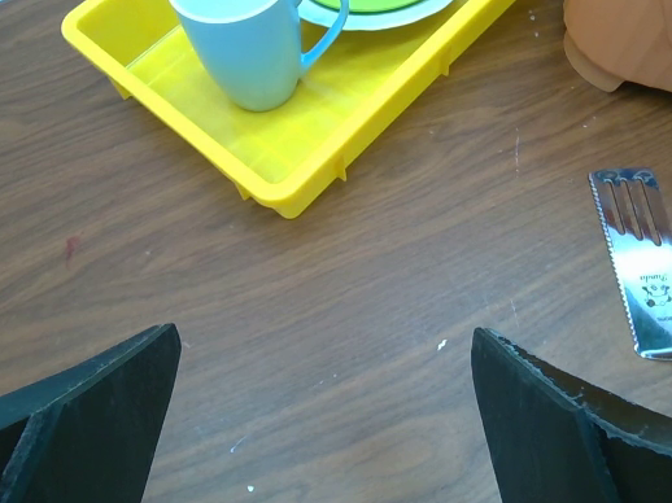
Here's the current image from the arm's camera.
**Guess how far point (222,112) is from the lens. Use millimetres.**
418 mm

**please estimate depth for point (75,18)
Use millimetres.**
389 mm

**Is point (544,494) more distant from the camera than 120 mm? Yes or no?**
no

**Determine whether point (498,420) is positioned at a distance of less than 200 mm from the camera. Yes or no?**
yes

**Report the depth value at point (238,311). Use millimetres.**
354 mm

**How far do you reckon point (238,311) is from point (75,18), in millimetres?**
258 mm

**Tell me how far it is between point (498,420) and point (400,455). Use millimetres.**
207 mm

